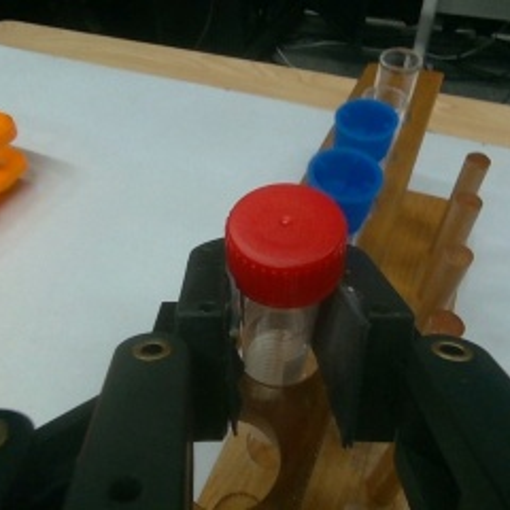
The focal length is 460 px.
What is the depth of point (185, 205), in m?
0.29
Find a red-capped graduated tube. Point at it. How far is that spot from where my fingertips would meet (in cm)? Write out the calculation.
Where the fingertips would meet: pixel (265, 281), depth ≈ 11.2 cm
Red-capped graduated tube: pixel (287, 219), depth ≈ 8.0 cm
Forward = object depth - fingertip depth = 8.0 - 11.2 = -3.2 cm
Right of the fingertips ≈ 0.1 cm
Down from the fingertips ≈ -1.2 cm
Distance = √(forward² + right² + down²) = √((-3.2)² + 0.1² + (-1.2)²) = 3.4 cm
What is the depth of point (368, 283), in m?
0.08
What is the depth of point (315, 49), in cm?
184.2
